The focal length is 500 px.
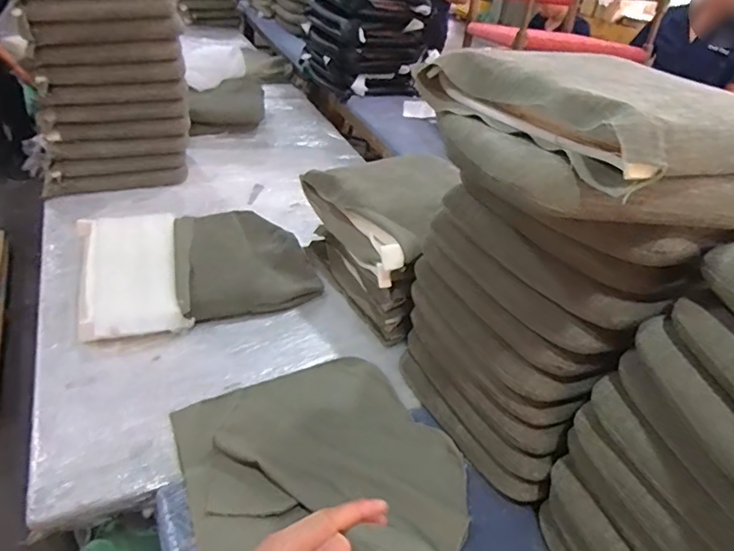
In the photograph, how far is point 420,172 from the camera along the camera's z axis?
1.38 meters

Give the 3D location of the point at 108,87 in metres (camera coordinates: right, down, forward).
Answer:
(-0.798, -0.579, 1.551)

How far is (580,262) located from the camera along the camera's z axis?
72.7 cm

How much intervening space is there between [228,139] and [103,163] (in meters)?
0.65

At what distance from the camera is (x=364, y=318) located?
134.0cm

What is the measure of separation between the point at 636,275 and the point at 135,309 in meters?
1.05

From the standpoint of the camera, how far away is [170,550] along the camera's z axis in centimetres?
82.6

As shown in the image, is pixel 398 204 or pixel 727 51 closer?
pixel 398 204

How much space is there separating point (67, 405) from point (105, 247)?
0.51m

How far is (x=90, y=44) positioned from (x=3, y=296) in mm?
1187

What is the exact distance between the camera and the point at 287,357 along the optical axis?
1.20m

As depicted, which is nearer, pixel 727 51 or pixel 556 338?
pixel 556 338

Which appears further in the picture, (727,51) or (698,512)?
(727,51)

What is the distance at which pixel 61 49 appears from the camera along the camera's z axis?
1455mm

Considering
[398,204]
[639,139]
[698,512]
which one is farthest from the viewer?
[398,204]

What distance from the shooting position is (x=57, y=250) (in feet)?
4.74

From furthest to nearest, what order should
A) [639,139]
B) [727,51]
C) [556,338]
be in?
[727,51]
[556,338]
[639,139]

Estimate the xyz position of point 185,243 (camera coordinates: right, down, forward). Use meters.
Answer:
(-0.497, -0.087, 1.379)

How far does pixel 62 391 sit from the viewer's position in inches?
41.48

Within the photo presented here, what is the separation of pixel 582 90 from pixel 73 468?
1030mm

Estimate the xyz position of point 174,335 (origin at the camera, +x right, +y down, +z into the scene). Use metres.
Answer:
(-0.459, 0.142, 1.201)

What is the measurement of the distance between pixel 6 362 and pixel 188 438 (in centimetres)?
123.7

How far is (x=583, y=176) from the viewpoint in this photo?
549mm
